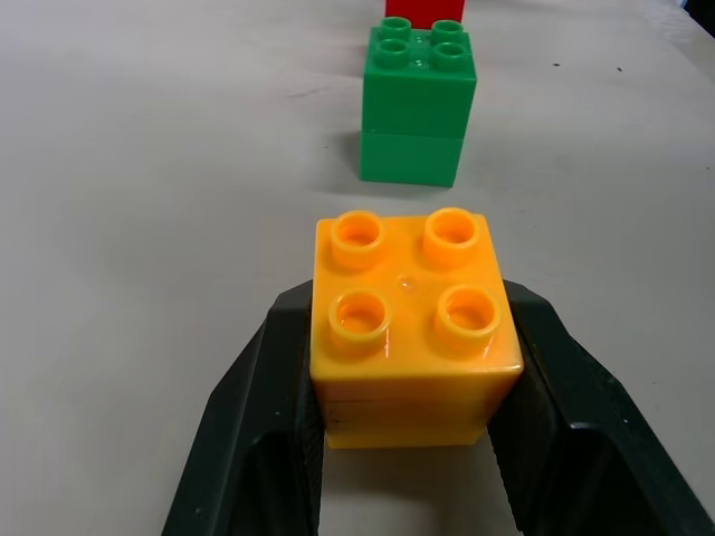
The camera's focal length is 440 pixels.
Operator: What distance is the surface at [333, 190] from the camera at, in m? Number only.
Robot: 0.158
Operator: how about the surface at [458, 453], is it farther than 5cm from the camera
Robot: yes
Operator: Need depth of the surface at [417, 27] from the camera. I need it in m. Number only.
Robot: 0.176
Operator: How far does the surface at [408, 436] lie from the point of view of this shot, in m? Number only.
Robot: 0.084
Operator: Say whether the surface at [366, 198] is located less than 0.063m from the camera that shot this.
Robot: no
